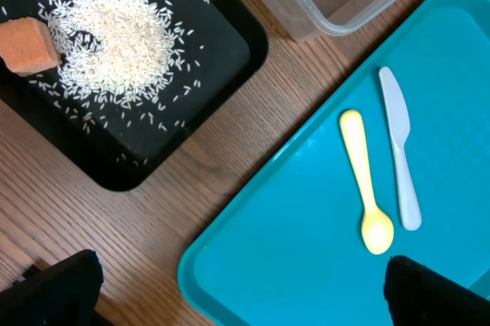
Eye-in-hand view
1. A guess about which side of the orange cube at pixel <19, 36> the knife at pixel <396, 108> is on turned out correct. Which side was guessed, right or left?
right
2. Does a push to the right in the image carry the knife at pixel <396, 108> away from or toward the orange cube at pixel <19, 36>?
away from
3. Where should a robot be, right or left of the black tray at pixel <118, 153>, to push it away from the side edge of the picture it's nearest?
left
